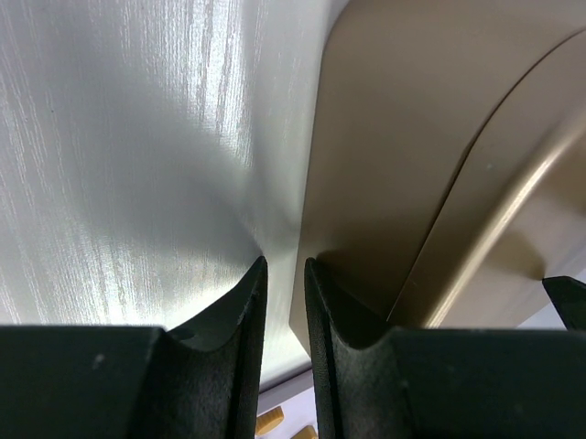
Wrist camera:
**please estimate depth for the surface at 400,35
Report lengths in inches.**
about 3.6 in

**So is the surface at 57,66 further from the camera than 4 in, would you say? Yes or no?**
no

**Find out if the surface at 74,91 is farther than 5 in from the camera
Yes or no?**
no

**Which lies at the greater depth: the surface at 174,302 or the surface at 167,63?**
the surface at 174,302

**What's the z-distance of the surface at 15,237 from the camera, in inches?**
about 3.5 in

